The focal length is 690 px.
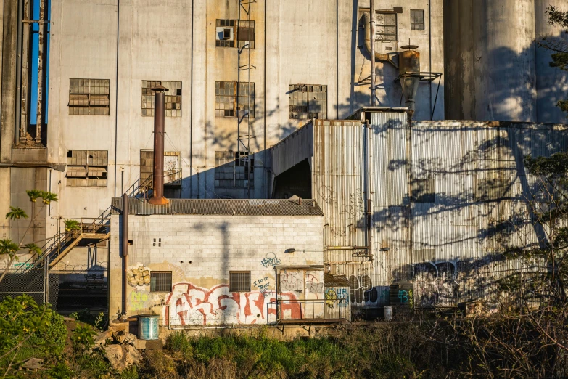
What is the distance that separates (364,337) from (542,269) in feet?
29.4

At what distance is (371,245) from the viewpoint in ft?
95.7

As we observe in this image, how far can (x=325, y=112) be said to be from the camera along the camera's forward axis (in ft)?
127

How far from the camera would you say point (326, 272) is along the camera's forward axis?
94.8 feet

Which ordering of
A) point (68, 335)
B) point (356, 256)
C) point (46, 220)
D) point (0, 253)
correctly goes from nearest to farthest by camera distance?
point (0, 253)
point (68, 335)
point (356, 256)
point (46, 220)

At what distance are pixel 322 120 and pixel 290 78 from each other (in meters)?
9.87

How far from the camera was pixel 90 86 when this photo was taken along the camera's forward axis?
123 feet

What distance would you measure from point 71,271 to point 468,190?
20555 millimetres

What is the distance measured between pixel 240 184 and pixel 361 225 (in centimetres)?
1074

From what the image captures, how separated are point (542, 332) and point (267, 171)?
25.0 metres

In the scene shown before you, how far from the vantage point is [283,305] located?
1056 inches

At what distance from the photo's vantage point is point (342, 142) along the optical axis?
29.5m

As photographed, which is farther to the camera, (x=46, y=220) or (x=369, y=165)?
(x=46, y=220)

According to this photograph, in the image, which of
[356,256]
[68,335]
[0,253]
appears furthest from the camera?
[356,256]

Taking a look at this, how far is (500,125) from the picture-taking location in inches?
1179

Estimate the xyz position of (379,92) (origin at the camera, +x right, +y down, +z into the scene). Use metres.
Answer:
(5.41, -5.52, 39.19)

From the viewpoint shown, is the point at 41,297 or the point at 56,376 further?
the point at 41,297

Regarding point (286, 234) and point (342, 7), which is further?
point (342, 7)

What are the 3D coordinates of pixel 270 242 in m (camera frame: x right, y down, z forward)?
(-0.51, 2.07, 27.09)

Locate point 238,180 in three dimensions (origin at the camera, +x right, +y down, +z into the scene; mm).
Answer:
(-2539, -504, 38219)

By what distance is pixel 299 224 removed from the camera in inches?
1074

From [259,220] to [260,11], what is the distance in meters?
16.2

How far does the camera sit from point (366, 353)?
25.0 m
